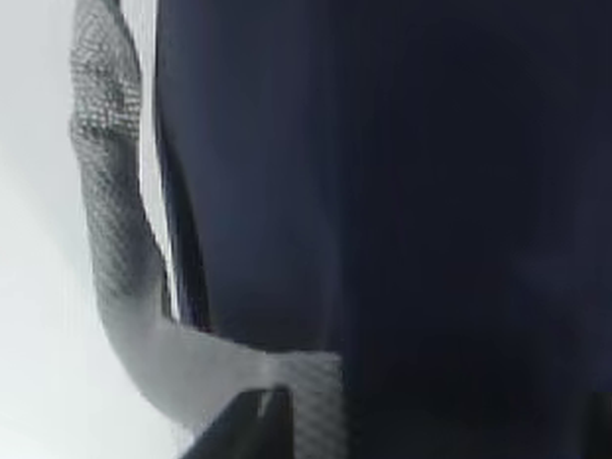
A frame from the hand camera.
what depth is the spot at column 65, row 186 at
40.2 centimeters
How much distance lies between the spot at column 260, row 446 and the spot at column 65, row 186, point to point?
31.6 centimeters
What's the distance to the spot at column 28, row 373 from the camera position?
40.6 centimeters
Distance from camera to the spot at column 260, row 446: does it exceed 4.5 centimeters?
yep
